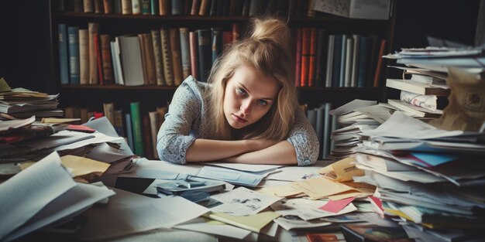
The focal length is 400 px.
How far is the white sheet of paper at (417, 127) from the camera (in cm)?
83.3
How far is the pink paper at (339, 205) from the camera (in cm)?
89.1
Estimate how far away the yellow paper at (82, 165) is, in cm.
88.1
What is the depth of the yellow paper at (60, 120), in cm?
116.5
